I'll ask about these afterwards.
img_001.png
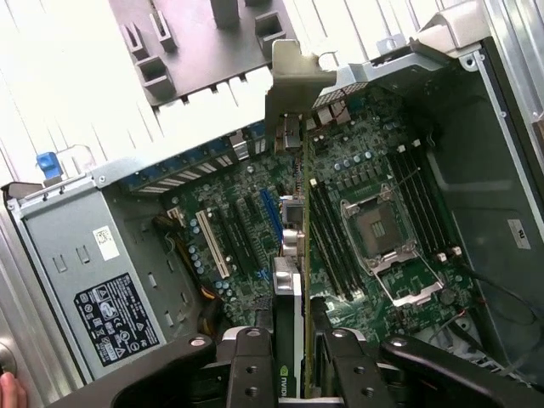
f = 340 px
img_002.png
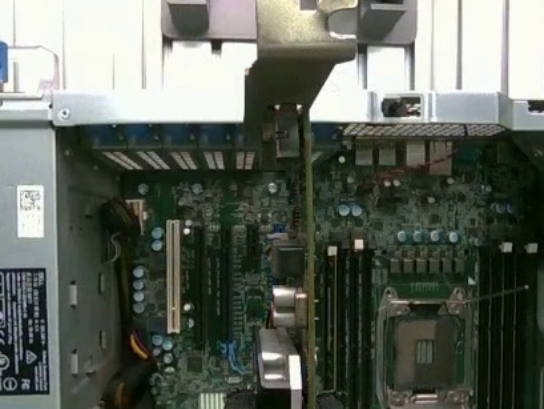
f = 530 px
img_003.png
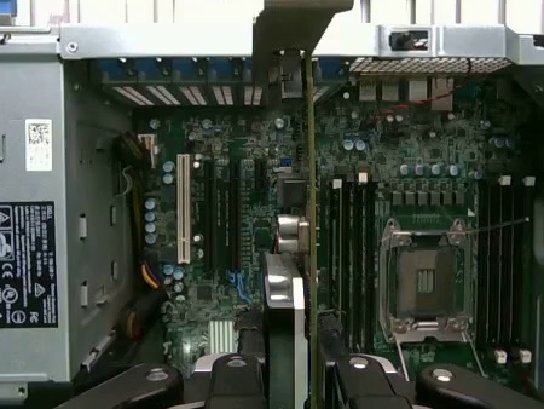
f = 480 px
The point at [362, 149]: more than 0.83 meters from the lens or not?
no
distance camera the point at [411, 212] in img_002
Around 0.417 meters.
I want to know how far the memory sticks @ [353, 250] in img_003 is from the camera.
Approximately 0.390 meters.
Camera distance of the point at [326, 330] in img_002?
0.403 meters from the camera.
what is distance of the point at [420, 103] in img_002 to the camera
Estimated at 0.269 meters.
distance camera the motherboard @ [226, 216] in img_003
The motherboard @ [226, 216] in img_003 sits about 0.383 meters away.
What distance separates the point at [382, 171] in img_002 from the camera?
0.412 meters from the camera.
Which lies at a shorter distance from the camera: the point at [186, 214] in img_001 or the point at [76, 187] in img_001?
The closer one is the point at [76, 187] in img_001.
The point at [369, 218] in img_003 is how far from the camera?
I'd say 0.389 meters.
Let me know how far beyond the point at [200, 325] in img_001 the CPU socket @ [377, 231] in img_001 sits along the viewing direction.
0.071 meters more distance.
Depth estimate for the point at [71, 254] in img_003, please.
That's 0.246 meters.
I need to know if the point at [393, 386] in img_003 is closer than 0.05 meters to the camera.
no
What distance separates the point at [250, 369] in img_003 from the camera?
Depth: 0.108 meters.
